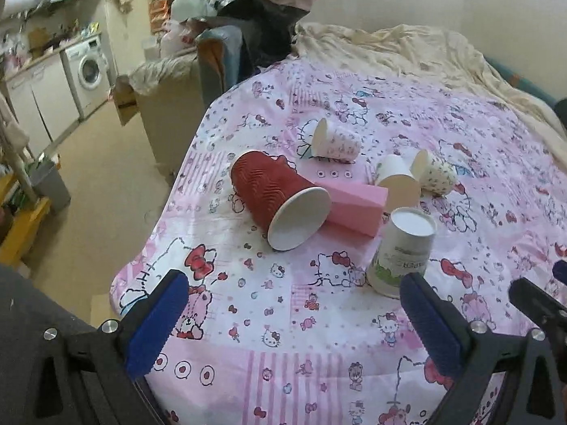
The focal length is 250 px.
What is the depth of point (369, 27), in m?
1.33
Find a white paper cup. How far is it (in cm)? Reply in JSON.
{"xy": [408, 238], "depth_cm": 22.6}
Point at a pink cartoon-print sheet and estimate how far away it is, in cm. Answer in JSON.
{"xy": [282, 345], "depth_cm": 20.2}
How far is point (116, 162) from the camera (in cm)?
124.9
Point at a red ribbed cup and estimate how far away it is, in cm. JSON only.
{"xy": [286, 206], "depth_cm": 24.8}
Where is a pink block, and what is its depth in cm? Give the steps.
Pixel: (358, 203)
Endpoints: (343, 225), (351, 182)
Size in pixels = √((351 - 343)² + (225 - 182)²) = 44 px
Actual size ≈ 5.7 cm
Depth = focal length · actual size / size in pixels = 250 · 5.7 / 44 = 32.4 cm
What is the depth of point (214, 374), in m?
0.17
